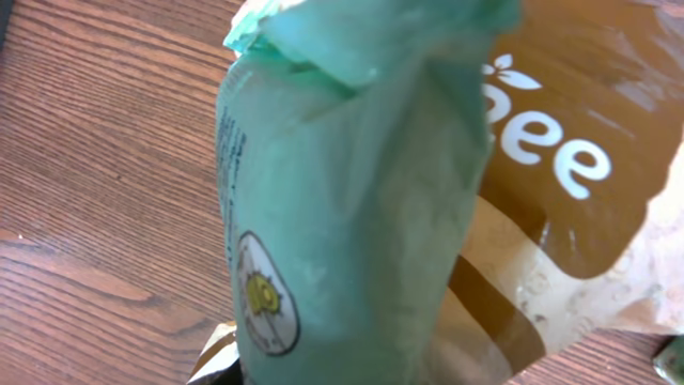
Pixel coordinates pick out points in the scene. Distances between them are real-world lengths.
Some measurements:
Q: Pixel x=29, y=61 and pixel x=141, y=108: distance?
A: Approximately 0.085 m.
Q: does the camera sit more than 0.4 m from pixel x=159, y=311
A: No.
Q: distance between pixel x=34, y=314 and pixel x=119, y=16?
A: Approximately 0.211 m.
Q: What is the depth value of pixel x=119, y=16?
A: Approximately 0.211 m.
